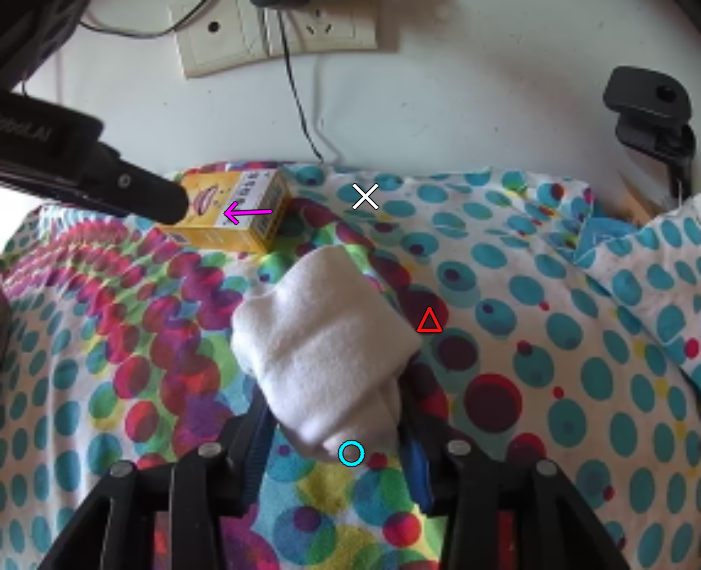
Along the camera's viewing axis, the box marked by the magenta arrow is 179 mm out.
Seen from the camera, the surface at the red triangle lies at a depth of 154 mm.
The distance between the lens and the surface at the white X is 236 mm.
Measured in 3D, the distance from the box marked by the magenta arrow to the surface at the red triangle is 136 mm.
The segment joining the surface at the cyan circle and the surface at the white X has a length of 196 mm.
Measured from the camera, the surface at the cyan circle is 82 mm away.
